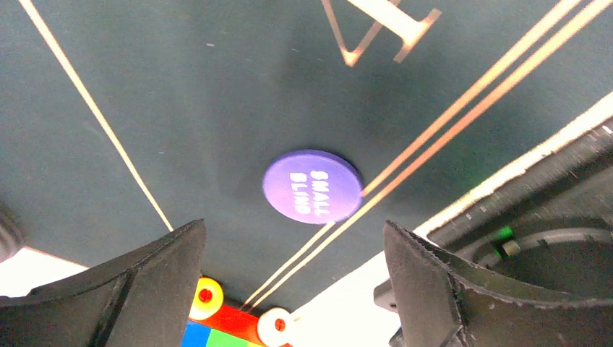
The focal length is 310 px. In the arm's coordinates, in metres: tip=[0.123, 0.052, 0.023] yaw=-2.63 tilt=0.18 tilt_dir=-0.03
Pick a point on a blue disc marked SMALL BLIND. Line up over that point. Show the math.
Blue disc marked SMALL BLIND: at (312, 186)
Going straight down, the gripper lands at: (299, 206)
Gap right in the image ≈ 0.007 m
Gap up in the image ≈ 0.016 m
Image right, in the arm's axes = (cos(yaw), sin(yaw)) = (cos(-2.63), sin(-2.63)) = (-0.872, -0.490)
Image up, in the arm's axes = (-sin(yaw), cos(yaw)) = (0.490, -0.872)
Move = gap right * image right + gap up * image up = 0.007 * (-0.872, -0.490) + 0.016 * (0.490, -0.872) = (0.002, -0.017) m
New position = tip + move = (0.123, 0.052) + (0.002, -0.017) = (0.125, 0.035) m
Length of the move = sqrt(0.002^2 + (-0.017)^2) = 0.017 m
Lined up to begin with (within 0.02 m)? 0.017 < 0.02, so yes
